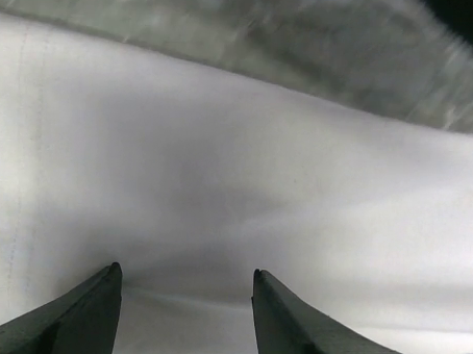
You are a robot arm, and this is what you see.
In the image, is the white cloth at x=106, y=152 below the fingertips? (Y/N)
N
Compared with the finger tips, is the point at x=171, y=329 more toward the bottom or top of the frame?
bottom
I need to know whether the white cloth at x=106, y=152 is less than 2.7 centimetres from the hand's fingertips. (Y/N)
N
